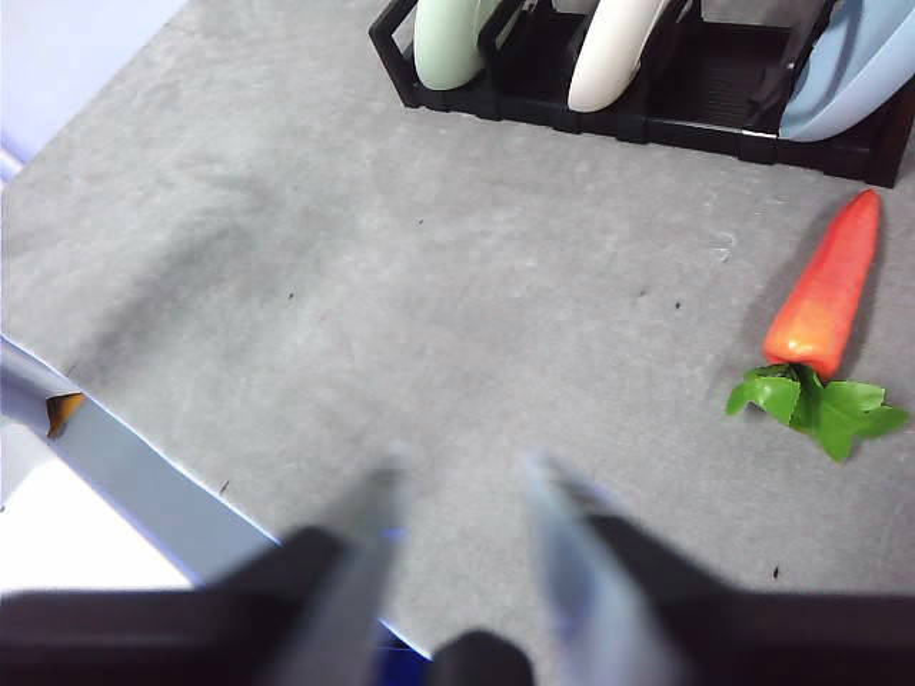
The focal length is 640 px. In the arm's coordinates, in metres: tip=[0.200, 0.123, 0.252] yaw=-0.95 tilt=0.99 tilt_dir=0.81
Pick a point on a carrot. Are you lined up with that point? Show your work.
Carrot: at (825, 302)
Spot straight below the gripper: (593, 656)
Gap right in the image ≈ 0.147 m
Gap up in the image ≈ 0.166 m
Image right, in the arm's axes = (cos(yaw), sin(yaw)) = (cos(-0.95), sin(-0.95)) = (0.582, -0.813)
Image up, in the arm's axes = (-sin(yaw), cos(yaw)) = (0.813, 0.582)
Move = gap right · image right + gap up · image up = 0.147 · (0.582, -0.813) + 0.166 · (0.813, 0.582) = (0.221, -0.023) m
Target = tip + move = (0.200, 0.123) + (0.221, -0.023) = (0.421, 0.100) m
Distance to move = √(0.221² + (-0.023)²) = 0.222 m
Lined up (within 0.02 m)? 0.222 ≥ 0.02, so no
